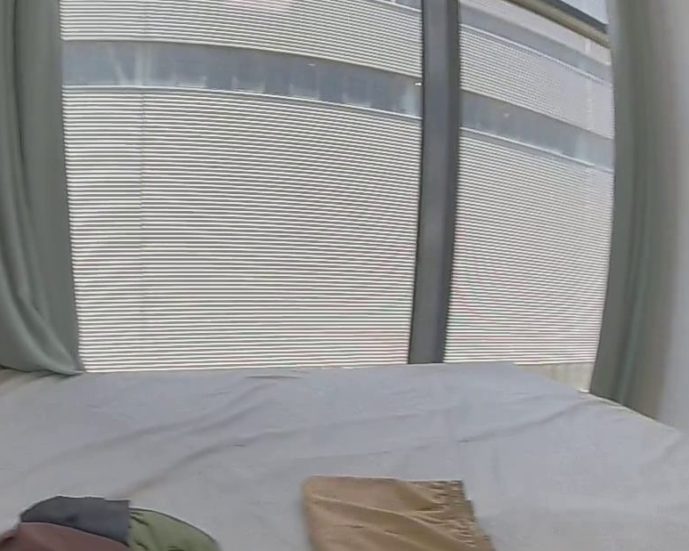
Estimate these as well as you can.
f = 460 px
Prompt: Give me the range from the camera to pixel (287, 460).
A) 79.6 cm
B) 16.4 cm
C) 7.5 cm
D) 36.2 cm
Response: A) 79.6 cm

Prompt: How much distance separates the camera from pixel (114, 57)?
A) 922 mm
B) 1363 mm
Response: B) 1363 mm

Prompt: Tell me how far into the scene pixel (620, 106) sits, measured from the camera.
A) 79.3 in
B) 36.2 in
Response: A) 79.3 in

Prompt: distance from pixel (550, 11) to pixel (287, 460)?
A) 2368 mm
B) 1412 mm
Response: A) 2368 mm

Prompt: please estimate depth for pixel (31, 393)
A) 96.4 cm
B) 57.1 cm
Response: A) 96.4 cm

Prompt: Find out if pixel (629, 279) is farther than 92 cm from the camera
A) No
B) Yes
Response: B) Yes

